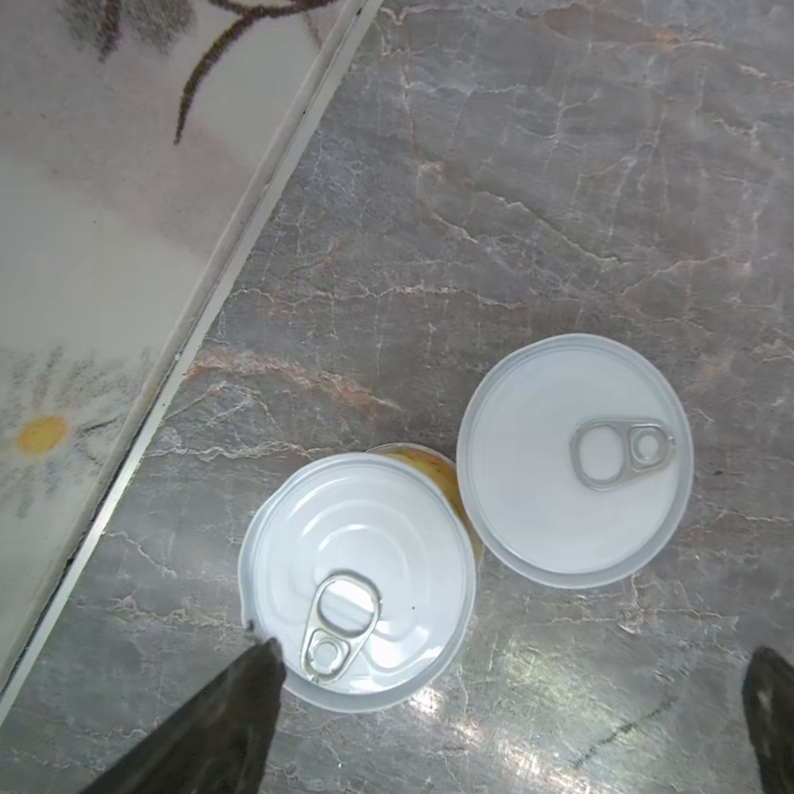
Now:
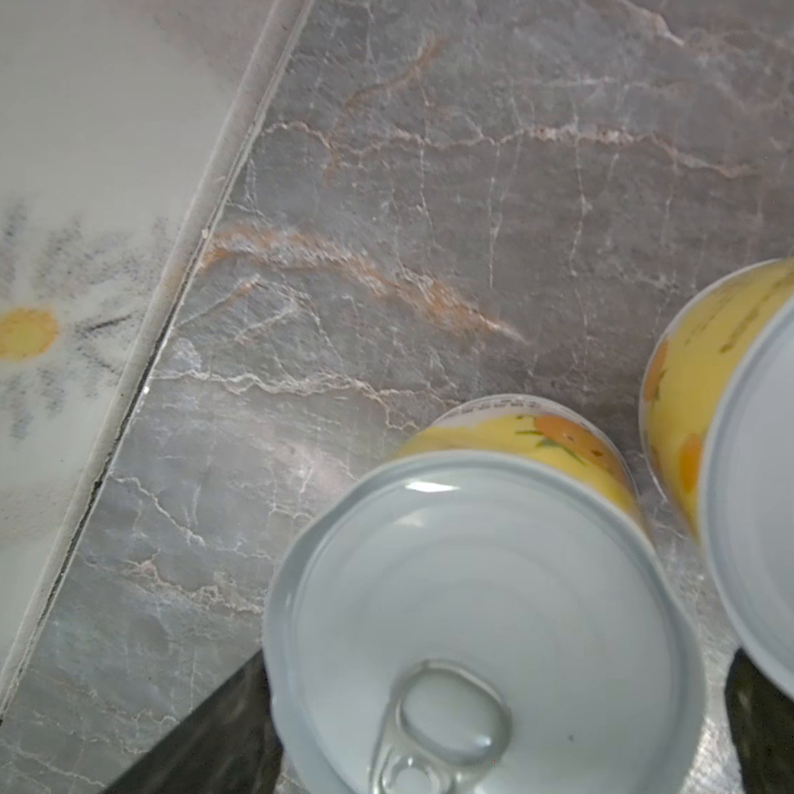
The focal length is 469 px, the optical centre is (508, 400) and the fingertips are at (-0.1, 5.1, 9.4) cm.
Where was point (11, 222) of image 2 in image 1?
[52, 358]
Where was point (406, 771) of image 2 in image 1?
[322, 647]
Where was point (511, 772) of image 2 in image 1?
[381, 636]
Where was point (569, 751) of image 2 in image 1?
[413, 616]
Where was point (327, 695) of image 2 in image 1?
[275, 611]
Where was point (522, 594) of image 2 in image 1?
[383, 531]
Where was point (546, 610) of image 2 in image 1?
[397, 539]
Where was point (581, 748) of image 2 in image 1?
[419, 613]
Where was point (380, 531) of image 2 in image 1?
[305, 506]
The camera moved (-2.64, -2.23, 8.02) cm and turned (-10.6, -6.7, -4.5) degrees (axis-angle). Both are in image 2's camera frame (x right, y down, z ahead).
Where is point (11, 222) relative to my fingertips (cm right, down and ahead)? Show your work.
Match in image 1: (52, 358)
Lens distortion: small
Corrected for the turn = (52, 358) rotated by (10.6, 6.7, 4.5) degrees = (141, 245)
Parallax in x = 141 - 11 = 130 px
Pixels from centre = 141 - 508 = -367 px
Depth = (focal length * move right - pixels from centre * move ahead) / parallax = (469 * (-2.64) - (-367) * 8.02) / 130 = (-1238.16 - (-2943.34)) / 130 = 1705.18 / 130 = 13.1 cm
Right of the camera ~ -14.0 cm
Down from the camera ~ -4.6 cm
Offset = (right, down, depth) - fingertips = (-14.0, -4.6, 13.1) - (-0.1, 5.1, 9.4) = (-13.9, -9.7, 3.7) cm
Between the fingers? no
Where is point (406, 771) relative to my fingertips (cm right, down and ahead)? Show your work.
Match in image 1: (322, 647)
Lens distortion: small
Corrected for the turn = (322, 647) rotated by (10.6, 6.7, 4.5) degrees = (380, 527)
Parallax in y = 527 - 771 = -244 px
Pixels from centre = 527 - 400 = 127 px
Depth = (focal length * move down - pixels from centre * move ahead) / parallax = (469 * (-2.23) - 127 * 8.02) / (-244) = (-1045.87 - 1018.54) / (-244) = -2064.41 / (-244) = 8.5 cm
Right of the camera ~ -1.9 cm
Down from the camera ~ 6.3 cm
Offset = (right, down, depth) - fingertips = (-1.9, 6.3, 8.5) - (-0.1, 5.1, 9.4) = (-1.8, 1.2, -0.9) cm
Between the fingers? yes
